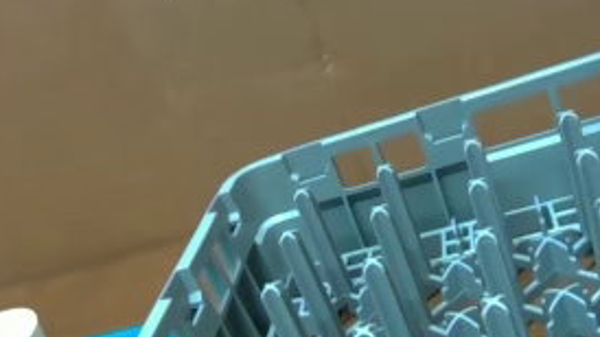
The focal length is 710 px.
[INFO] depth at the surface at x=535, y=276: 38.7 centimetres
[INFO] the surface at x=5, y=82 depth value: 68.1 centimetres
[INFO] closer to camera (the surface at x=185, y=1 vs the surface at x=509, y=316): the surface at x=509, y=316
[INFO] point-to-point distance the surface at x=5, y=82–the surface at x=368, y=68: 34.7 centimetres
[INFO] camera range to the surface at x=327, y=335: 41.1 centimetres
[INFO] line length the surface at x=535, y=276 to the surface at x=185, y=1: 36.8 centimetres
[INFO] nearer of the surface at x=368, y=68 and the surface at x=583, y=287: the surface at x=583, y=287
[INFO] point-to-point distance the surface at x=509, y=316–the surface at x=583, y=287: 11.3 centimetres
